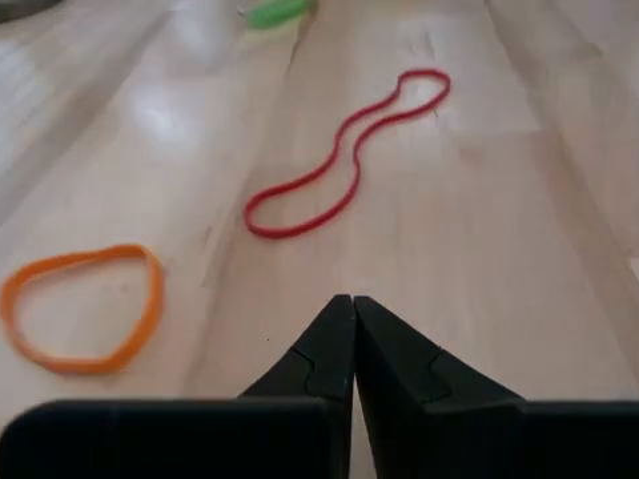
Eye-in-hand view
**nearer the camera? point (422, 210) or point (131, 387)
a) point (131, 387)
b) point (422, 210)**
a

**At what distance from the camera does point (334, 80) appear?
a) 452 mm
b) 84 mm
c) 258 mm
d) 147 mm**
c

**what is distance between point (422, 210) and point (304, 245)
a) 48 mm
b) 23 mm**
a

